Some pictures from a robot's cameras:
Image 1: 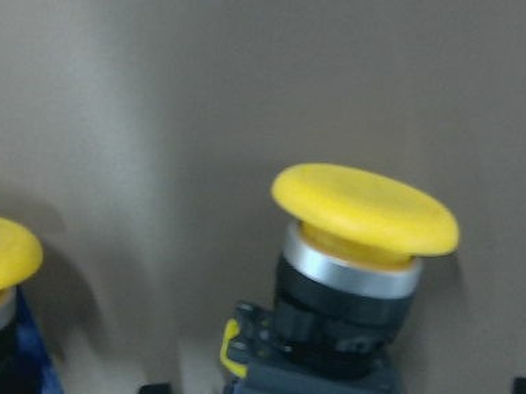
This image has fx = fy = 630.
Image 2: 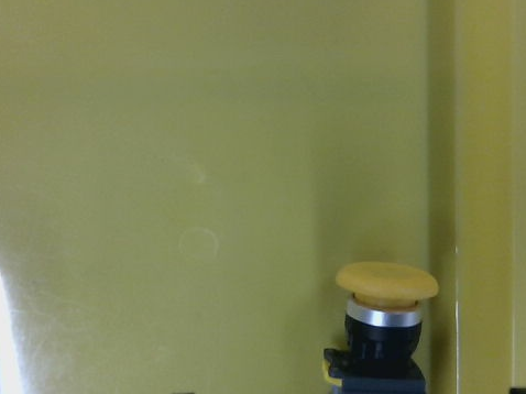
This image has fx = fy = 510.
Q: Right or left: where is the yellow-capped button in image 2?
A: right
